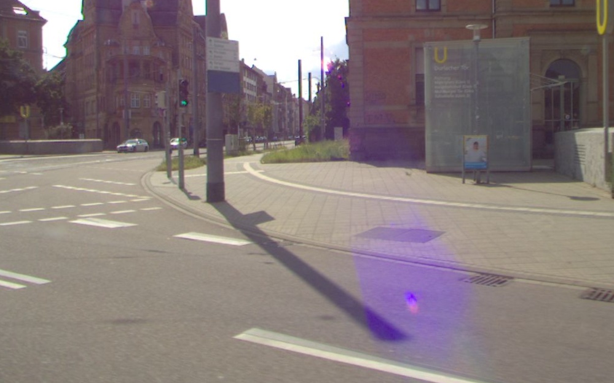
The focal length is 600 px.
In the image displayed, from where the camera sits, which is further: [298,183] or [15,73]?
[15,73]

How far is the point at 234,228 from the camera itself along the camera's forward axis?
1100cm

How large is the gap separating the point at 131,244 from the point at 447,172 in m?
12.7

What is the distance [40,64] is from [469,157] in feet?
241

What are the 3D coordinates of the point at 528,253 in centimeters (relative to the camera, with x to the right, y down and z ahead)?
(296, 80, 792)

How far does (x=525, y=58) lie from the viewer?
18.8 m

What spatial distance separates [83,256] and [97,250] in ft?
1.43

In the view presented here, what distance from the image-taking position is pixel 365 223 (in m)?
10.6

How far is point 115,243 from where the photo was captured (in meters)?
9.37

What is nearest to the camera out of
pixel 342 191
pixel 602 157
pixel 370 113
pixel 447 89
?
pixel 602 157

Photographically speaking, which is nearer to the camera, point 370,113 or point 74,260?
point 74,260

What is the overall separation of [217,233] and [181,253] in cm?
185

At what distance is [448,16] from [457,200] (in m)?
17.2

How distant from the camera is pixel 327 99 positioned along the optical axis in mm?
74569

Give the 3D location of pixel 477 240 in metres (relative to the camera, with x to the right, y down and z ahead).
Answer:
(2.53, 0.71, 8.84)

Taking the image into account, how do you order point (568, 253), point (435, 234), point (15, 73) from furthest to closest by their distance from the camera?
point (15, 73)
point (435, 234)
point (568, 253)

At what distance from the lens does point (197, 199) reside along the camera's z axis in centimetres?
1531

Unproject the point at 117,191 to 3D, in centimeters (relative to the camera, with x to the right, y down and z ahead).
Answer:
(-545, -3, 1805)

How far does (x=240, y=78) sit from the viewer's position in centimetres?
1491

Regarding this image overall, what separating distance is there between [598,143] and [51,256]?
38.6ft

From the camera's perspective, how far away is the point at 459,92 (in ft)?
63.5

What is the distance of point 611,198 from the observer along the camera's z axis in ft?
40.1
